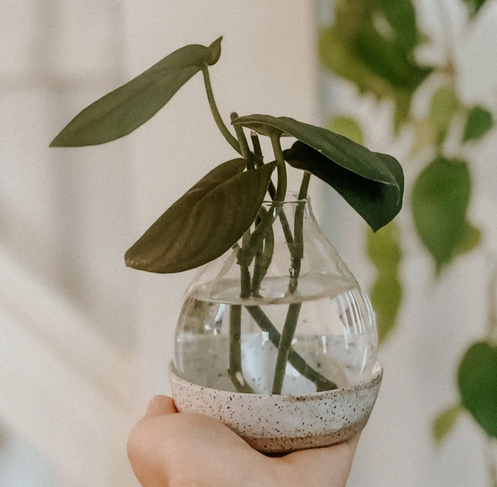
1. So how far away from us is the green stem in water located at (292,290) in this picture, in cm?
37.7cm
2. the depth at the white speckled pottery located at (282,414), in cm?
35.5cm
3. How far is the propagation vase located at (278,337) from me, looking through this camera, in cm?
37.3cm
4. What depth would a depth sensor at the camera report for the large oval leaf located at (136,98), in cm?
35.6cm
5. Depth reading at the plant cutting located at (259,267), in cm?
37.1cm
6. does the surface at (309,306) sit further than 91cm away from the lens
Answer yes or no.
no
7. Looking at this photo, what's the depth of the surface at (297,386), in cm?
36.7cm
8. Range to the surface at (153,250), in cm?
32.3cm
